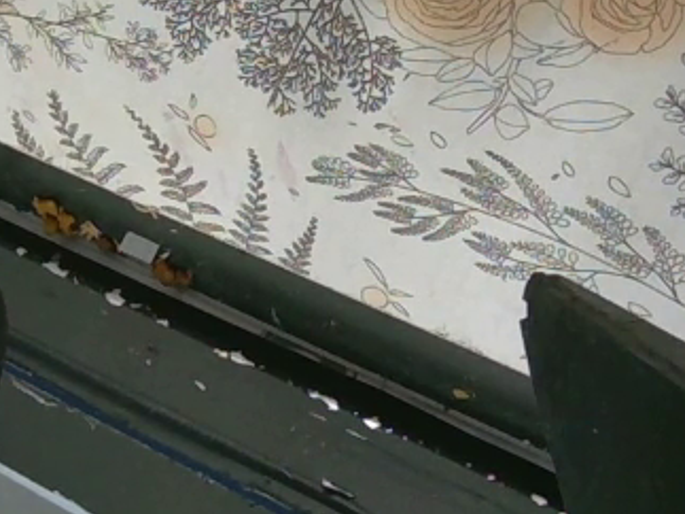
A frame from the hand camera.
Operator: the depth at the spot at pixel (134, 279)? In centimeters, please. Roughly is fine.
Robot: 34 cm
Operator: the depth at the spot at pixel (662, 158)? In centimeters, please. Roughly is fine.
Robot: 23 cm
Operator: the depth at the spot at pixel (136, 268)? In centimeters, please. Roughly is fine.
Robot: 34 cm
